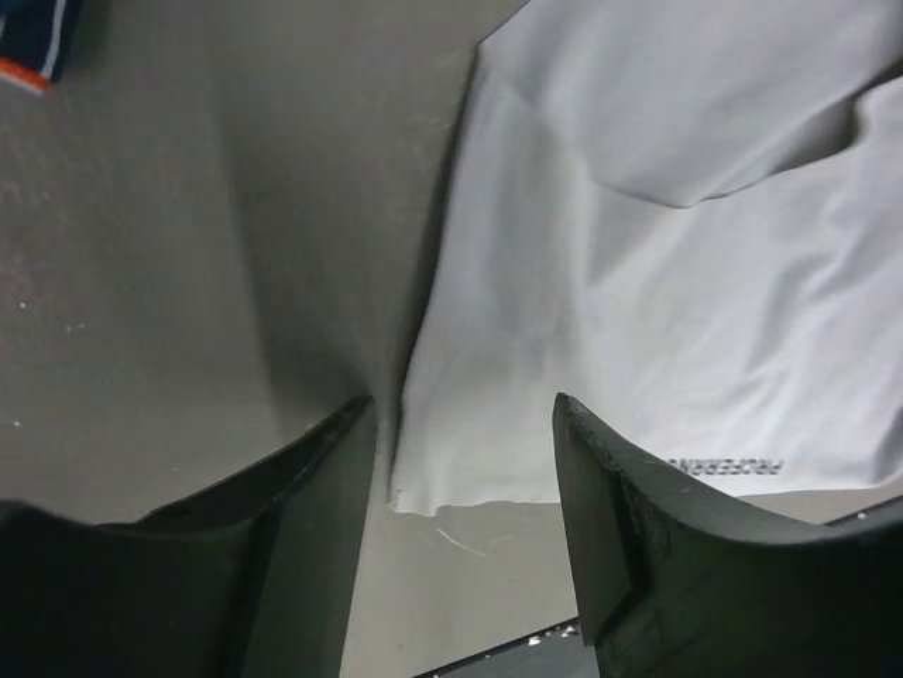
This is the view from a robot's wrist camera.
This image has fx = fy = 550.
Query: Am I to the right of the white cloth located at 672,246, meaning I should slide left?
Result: No
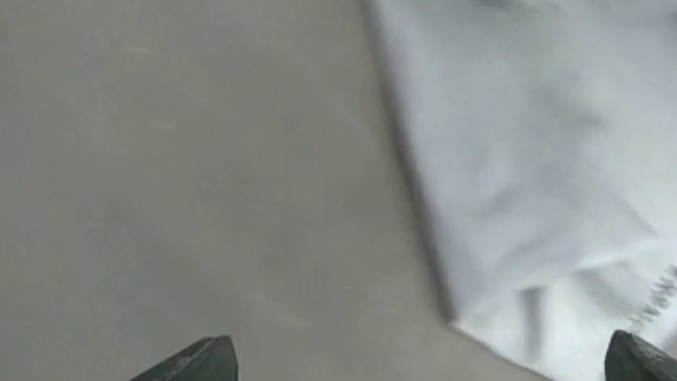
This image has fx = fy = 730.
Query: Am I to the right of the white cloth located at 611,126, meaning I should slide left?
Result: No
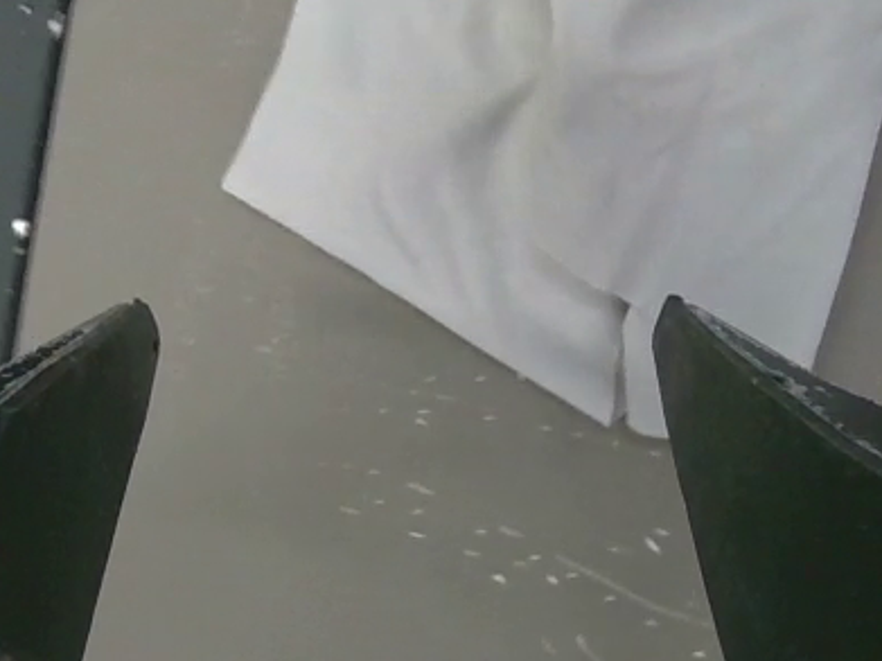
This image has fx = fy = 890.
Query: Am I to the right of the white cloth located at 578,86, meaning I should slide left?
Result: No
